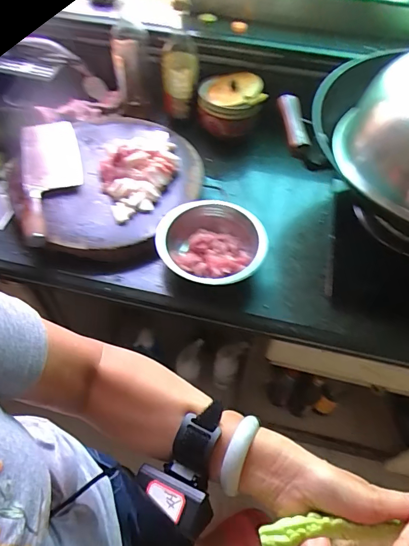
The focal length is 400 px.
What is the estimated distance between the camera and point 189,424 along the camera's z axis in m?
0.352

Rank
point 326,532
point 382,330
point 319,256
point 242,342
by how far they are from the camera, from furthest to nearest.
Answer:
point 242,342 → point 319,256 → point 382,330 → point 326,532

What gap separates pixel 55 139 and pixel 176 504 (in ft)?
2.293

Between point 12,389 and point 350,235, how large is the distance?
61.8cm

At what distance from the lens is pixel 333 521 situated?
31.1 cm

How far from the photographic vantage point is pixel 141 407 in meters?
0.359

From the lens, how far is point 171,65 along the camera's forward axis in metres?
0.786

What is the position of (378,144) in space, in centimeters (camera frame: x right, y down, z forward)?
(25.5, -18.8, 57.8)

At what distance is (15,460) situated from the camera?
25.6cm

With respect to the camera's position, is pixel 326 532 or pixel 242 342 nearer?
pixel 326 532

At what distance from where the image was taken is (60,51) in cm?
85.9

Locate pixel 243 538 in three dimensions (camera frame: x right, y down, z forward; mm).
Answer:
(104, 705, 1052)

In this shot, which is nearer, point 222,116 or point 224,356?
point 222,116

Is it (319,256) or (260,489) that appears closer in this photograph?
(260,489)

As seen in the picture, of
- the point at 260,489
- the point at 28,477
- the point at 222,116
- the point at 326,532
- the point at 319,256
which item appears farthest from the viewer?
the point at 222,116

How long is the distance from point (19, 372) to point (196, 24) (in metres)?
0.726

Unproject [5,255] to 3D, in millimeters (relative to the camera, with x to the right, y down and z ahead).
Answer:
(-343, -31, 682)

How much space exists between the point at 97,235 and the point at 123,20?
0.470 metres

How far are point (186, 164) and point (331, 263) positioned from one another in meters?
0.316

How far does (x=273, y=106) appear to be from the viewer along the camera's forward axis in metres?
0.755

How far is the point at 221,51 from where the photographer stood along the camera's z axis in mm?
799

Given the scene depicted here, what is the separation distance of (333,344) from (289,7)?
0.645 metres

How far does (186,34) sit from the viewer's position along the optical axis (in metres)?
0.791
